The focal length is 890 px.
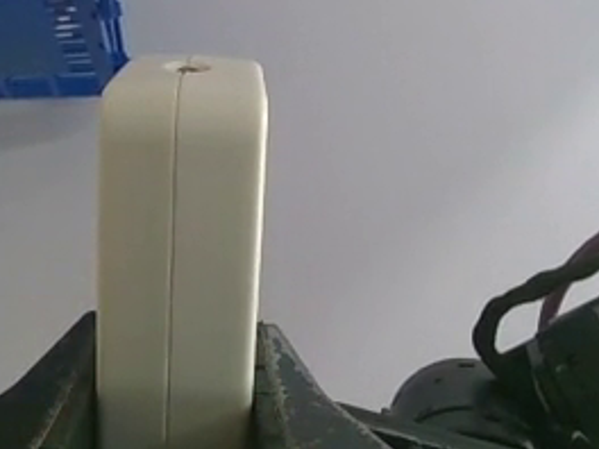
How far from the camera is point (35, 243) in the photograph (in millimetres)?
834

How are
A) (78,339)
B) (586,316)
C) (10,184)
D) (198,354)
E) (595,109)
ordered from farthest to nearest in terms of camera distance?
(595,109) → (10,184) → (586,316) → (78,339) → (198,354)

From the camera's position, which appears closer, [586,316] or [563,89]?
[586,316]

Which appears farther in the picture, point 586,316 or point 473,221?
point 473,221

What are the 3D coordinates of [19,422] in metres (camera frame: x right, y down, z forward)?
(-0.030, 0.021, 0.094)

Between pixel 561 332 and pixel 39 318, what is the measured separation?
0.632 m

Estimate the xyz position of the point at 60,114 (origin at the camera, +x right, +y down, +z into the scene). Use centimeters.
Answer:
(-23.7, -10.9, 85.7)

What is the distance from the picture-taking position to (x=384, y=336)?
856 mm

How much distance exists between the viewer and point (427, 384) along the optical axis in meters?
0.312

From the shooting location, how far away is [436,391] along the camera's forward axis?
303mm

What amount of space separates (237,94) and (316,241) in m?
0.764

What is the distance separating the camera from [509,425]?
0.277 m

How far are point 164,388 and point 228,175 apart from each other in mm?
27

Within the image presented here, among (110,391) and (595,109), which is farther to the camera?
(595,109)

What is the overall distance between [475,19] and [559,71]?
100 millimetres

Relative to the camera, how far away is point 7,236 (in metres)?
0.831

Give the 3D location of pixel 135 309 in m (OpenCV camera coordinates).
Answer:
(-0.019, 0.010, 0.103)

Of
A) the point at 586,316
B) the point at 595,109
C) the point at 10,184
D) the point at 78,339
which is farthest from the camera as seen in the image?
the point at 595,109

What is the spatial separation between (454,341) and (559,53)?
1.027 feet

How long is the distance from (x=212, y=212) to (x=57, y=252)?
0.769 meters

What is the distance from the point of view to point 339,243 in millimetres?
865

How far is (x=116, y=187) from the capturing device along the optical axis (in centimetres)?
9.8

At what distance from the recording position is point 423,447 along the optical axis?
20.6 centimetres
